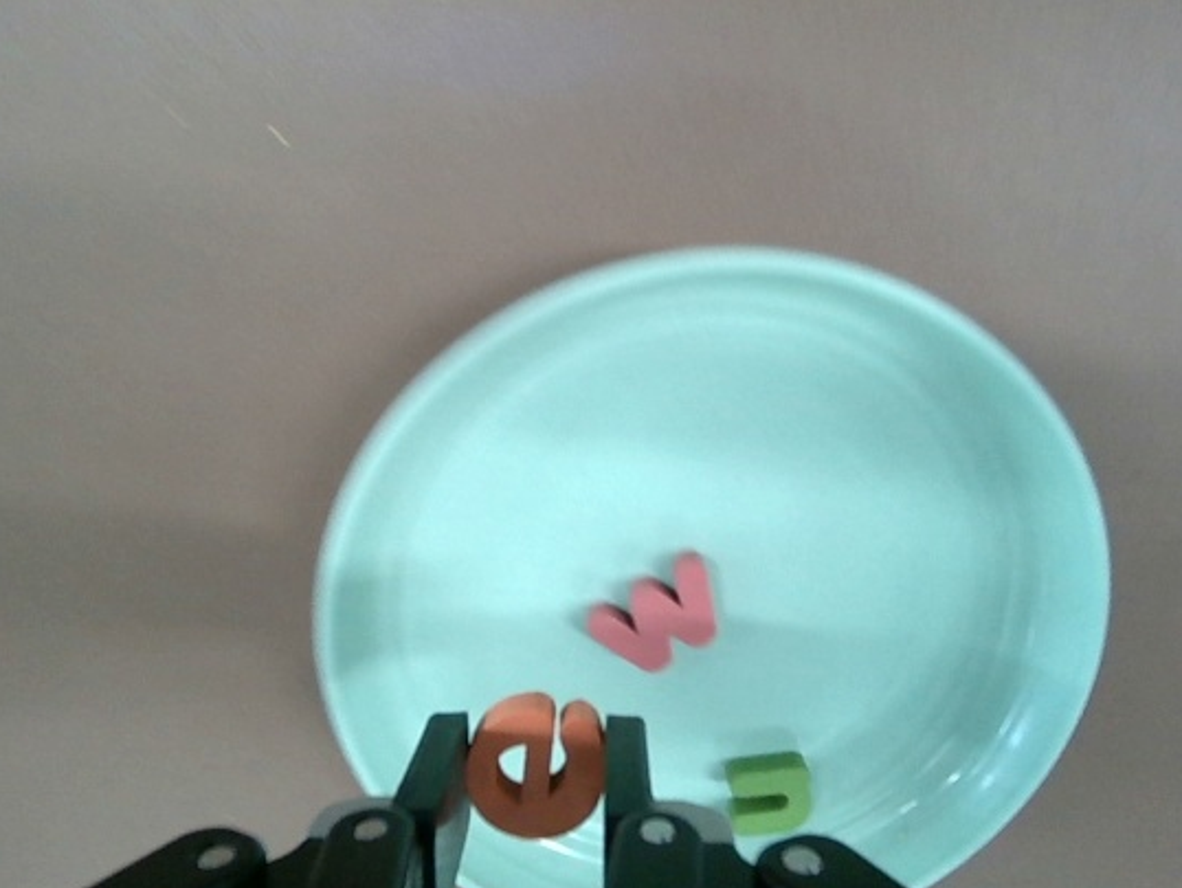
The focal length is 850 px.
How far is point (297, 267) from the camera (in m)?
0.21
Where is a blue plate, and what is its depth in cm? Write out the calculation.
Position in the image: (789, 416)
Edges: (348, 477), (1106, 616)
Span in the image = √((1106 − 348)² + (616 − 477)²) = 771 px
True span ≈ 19.0 cm
Distance = focal length × true span / span in the image = 850 × 19.0 / 771 = 20.9 cm
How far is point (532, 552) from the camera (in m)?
0.23
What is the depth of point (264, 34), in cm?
19.3
